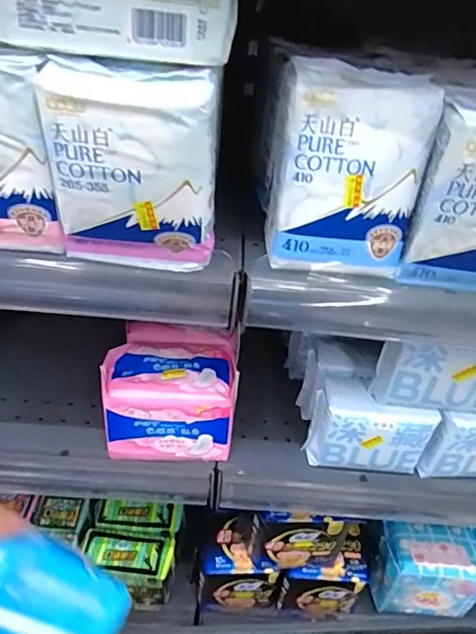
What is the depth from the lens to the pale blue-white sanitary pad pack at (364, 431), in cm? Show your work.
Edge pixels: (311, 410), (431, 437)
Real size across the line of sight ≈ 12.6 cm
Apparent size = sqrt((431 - 311)^2 + (437 - 410)^2) = 123 px
Focal length ≈ 470 px
Distance = focal length * real size / apparent size = 470 * 12.6 / 123 = 48.1 cm
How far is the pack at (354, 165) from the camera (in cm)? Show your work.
Edge pixels: (346, 62), (346, 272)
Real size across the line of sight ≈ 14.5 cm
Apparent size = 272 - 62 = 210 px
Distance = focal length * real size / apparent size = 470 * 14.5 / 210 = 32.5 cm
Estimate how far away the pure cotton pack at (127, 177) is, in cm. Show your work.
Edge pixels: (124, 63), (124, 265)
Real size across the line of sight ≈ 13.0 cm
Apparent size = 265 - 63 = 202 px
Distance = focal length * real size / apparent size = 470 * 13.0 / 202 = 30.2 cm
